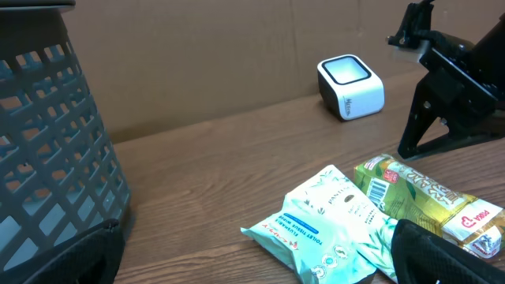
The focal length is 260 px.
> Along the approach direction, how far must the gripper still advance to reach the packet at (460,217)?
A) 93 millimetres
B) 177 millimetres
A)
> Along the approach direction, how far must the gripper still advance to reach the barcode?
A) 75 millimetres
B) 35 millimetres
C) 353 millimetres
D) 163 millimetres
D)
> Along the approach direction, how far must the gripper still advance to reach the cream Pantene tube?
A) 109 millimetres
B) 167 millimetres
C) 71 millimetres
B)
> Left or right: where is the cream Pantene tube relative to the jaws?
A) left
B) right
B)
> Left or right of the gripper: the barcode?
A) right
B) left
A)
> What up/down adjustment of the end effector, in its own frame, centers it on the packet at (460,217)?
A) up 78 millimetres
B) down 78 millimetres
B)
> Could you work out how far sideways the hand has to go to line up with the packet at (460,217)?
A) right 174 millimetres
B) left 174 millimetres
A)
